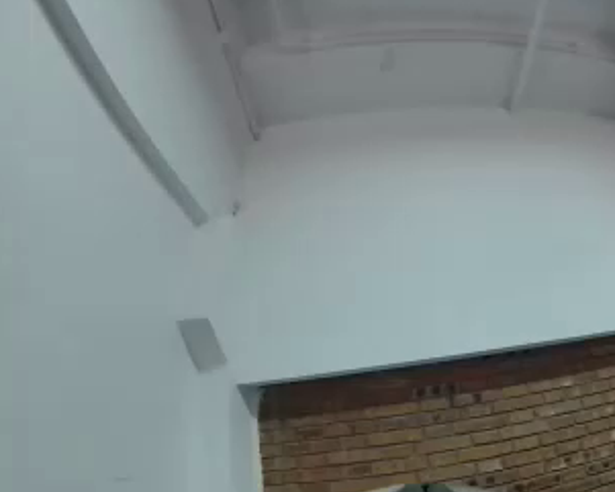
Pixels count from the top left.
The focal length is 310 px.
greater camera distance (the spot at (x=334, y=362), the spot at (x=485, y=178))	spot at (x=485, y=178)
estimated depth of the spot at (x=248, y=323) (feet)	4.6
range to the spot at (x=342, y=417) (feet)	3.9
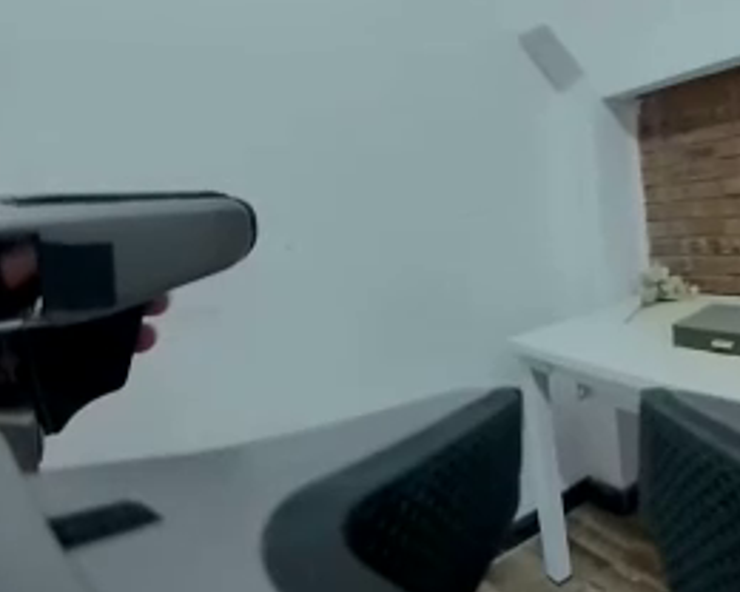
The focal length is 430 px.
estimated depth of the spot at (x=468, y=229) (feet)	3.9
range to the spot at (x=545, y=545) (feet)	3.8
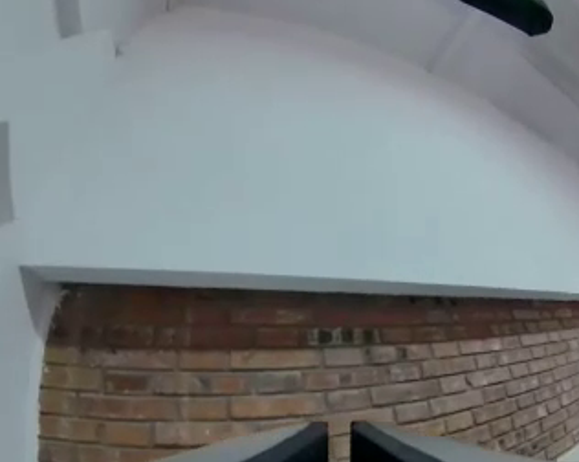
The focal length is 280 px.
estimated depth of the spot at (x=504, y=242) (feet)	3.0
range to the spot at (x=317, y=330) (feet)	2.4
